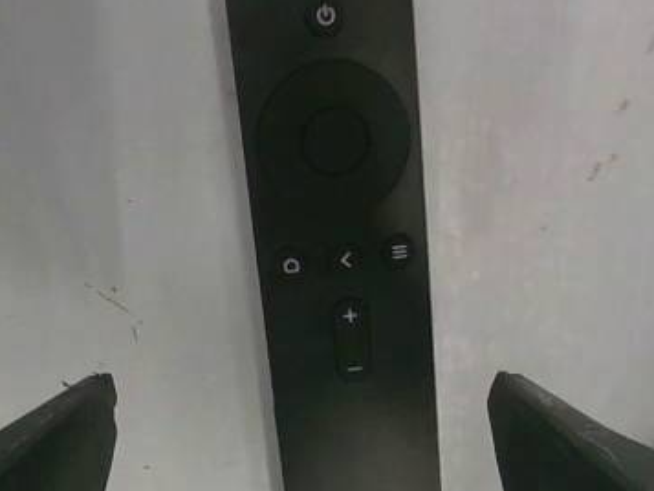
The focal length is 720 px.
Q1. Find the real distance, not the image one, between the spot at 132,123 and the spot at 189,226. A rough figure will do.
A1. 26mm.

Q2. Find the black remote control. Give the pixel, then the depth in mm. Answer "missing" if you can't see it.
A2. 339,268, 157mm

